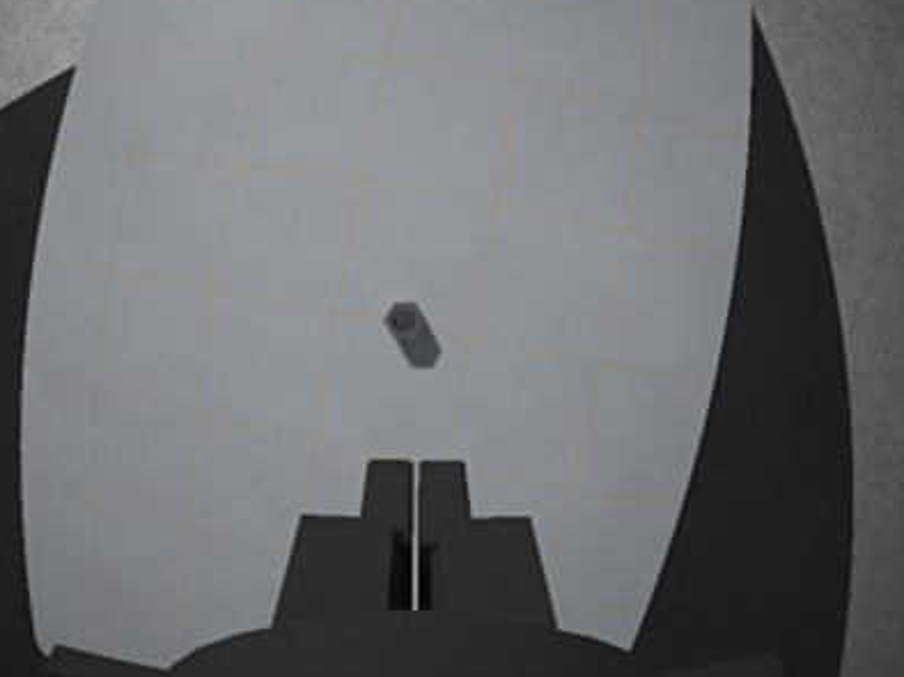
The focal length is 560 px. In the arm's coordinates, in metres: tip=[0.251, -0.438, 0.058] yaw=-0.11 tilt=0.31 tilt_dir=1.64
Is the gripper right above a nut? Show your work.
Nut: pixel (404, 333)
Where the gripper would land: (430, 411)
Gap right in the image ≈ -0.009 m
Gap up in the image ≈ 0.029 m
Image right, in the arm's axes = (cos(yaw), sin(yaw)) = (cos(-0.11), sin(-0.11)) = (0.994, -0.110)
Image up, in the arm's axes = (-sin(yaw), cos(yaw)) = (0.110, 0.994)
Move = gap right × image right + gap up × image up = -0.009 × (0.994, -0.110) + 0.029 × (0.110, 0.994) = (-0.006, 0.030) m
Target = tip + move = (0.251, -0.438) + (-0.006, 0.030) = (0.245, -0.408) m
Length of the move = √((-0.006)² + 0.030²) = 0.031 m
Lined up (within 0.02 m)? 0.031 ≥ 0.02, so no
